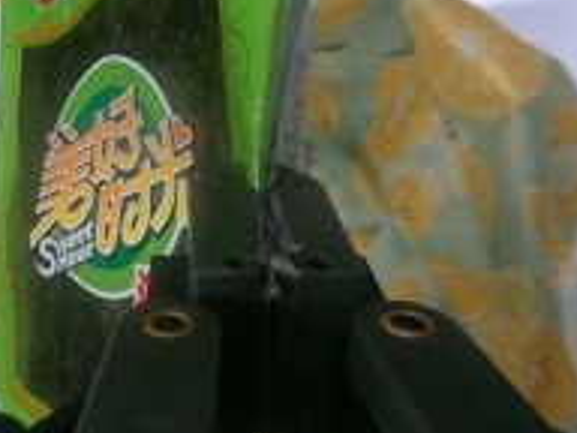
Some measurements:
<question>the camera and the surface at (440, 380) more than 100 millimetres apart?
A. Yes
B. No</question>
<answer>B</answer>
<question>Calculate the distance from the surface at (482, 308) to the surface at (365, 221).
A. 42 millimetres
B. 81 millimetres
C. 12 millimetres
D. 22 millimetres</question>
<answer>B</answer>
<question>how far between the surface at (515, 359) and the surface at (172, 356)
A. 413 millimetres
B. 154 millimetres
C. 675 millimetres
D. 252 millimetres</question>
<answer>B</answer>
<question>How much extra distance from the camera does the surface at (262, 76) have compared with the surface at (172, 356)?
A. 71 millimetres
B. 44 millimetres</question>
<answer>B</answer>
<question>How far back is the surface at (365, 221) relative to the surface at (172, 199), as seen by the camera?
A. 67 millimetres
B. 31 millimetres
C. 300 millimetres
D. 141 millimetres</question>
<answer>D</answer>
